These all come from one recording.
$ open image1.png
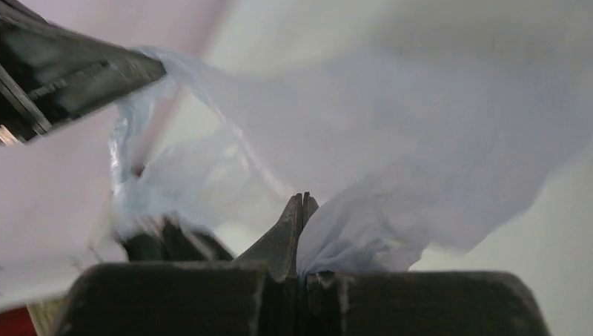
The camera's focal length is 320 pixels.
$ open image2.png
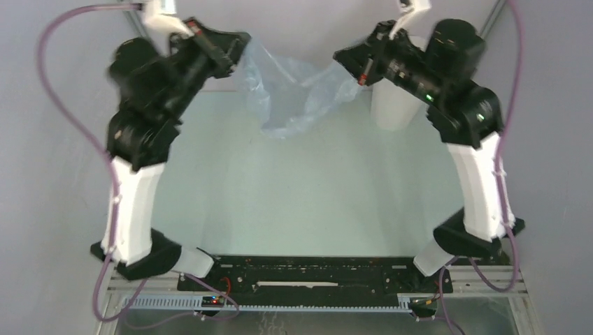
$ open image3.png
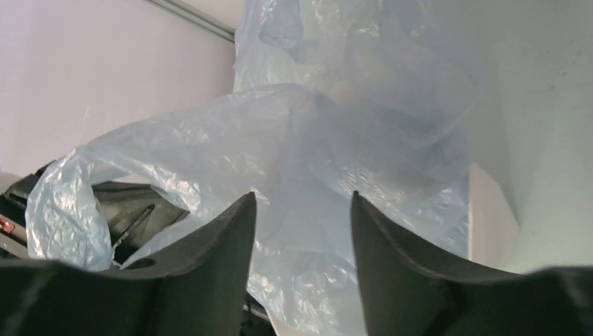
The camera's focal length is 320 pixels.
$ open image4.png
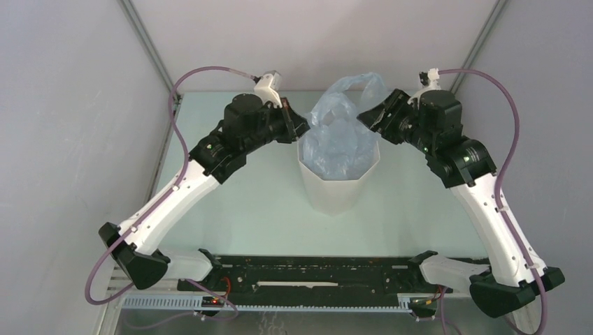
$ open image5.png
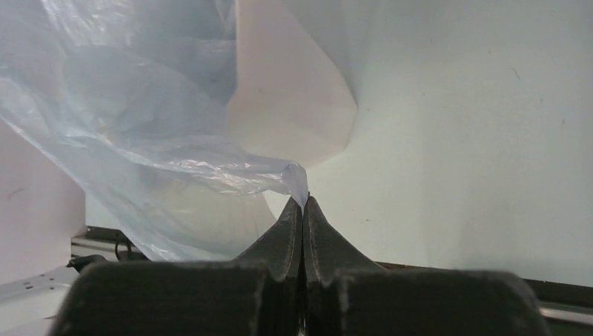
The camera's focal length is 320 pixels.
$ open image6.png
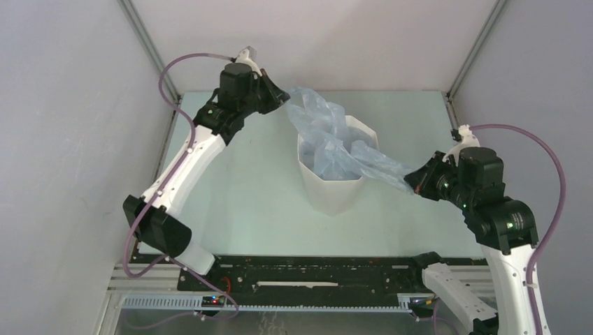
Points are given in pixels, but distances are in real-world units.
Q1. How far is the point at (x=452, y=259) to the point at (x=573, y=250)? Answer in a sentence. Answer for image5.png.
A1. The direct distance between the point at (x=452, y=259) and the point at (x=573, y=250) works out to 0.12 meters.

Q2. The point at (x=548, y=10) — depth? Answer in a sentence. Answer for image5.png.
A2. The point at (x=548, y=10) appears at a camera distance of 0.34 meters.

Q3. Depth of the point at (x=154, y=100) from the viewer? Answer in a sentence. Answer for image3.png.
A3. The estimated depth of the point at (x=154, y=100) from the camera is 0.82 meters.

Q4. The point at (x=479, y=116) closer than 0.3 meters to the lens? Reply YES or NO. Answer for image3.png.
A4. NO

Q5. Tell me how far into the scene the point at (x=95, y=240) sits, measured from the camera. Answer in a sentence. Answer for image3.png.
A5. Relative to the camera, the point at (x=95, y=240) sits at a depth of 0.22 meters.

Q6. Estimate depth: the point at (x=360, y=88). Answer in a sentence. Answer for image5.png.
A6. The camera sees the point at (x=360, y=88) at a depth of 0.45 meters.

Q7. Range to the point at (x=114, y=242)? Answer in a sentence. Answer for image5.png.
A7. The distance between the lens and the point at (x=114, y=242) is 0.73 meters.

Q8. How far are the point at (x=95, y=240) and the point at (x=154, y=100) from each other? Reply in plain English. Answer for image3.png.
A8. Straight-line distance, the point at (x=95, y=240) to the point at (x=154, y=100): 0.68 meters.

